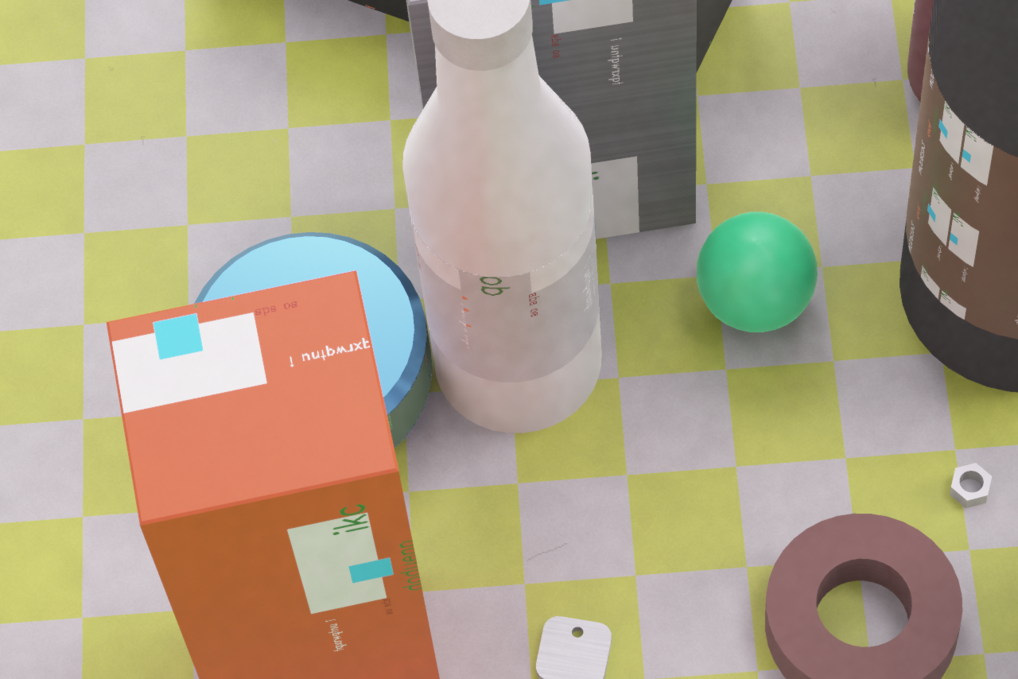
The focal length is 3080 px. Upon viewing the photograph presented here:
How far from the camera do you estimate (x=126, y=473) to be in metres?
1.090

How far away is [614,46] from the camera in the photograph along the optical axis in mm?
1012

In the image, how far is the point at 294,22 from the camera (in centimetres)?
117.4

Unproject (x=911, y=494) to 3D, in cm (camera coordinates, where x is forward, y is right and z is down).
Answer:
(107.0, 14.0, 5.4)

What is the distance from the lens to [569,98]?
1.035 metres

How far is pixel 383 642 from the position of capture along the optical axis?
948 millimetres

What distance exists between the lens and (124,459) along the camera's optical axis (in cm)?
109.2

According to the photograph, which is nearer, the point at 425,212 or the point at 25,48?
the point at 425,212

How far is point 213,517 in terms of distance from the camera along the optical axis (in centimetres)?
84.8

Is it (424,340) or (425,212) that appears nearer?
(425,212)

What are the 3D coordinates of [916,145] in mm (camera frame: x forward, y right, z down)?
(1023, 135, -65)

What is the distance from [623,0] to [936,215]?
0.422 ft

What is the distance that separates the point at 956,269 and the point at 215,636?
28.6cm

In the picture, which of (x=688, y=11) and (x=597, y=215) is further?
(x=597, y=215)

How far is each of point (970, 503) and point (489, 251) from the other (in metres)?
0.207

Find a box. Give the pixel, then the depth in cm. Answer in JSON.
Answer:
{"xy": [273, 485], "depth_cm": 84.5}

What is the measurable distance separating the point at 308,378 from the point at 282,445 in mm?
22

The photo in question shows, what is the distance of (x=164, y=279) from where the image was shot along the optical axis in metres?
1.125

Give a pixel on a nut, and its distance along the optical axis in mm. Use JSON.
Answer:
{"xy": [976, 475], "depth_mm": 1068}
